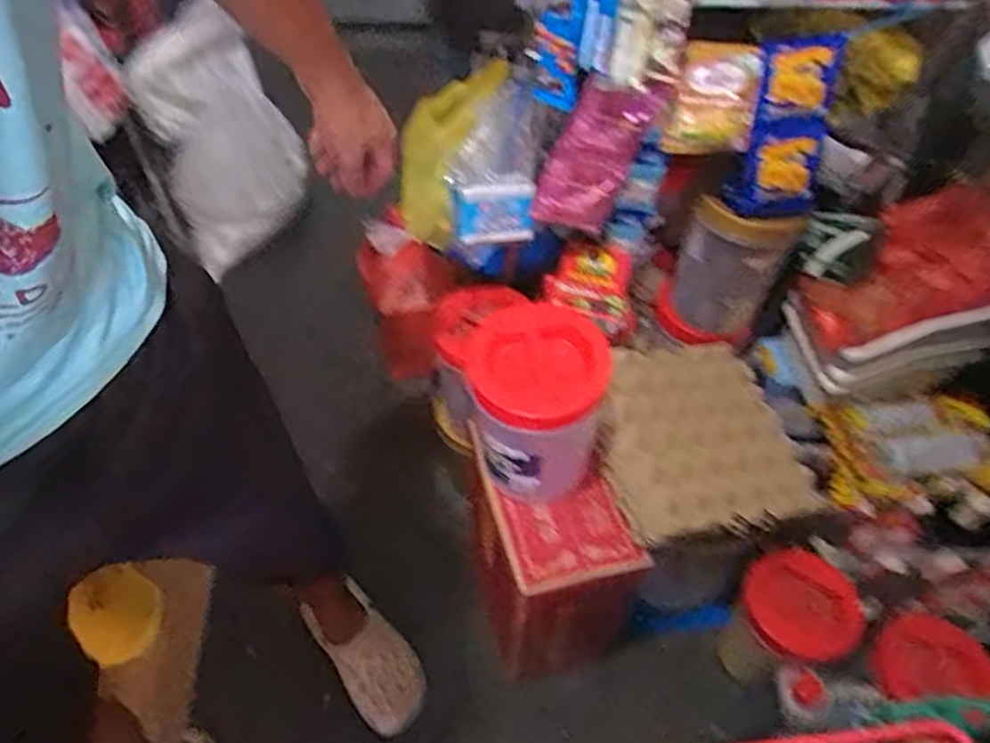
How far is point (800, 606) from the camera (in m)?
0.999
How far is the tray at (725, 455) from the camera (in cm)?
97.8
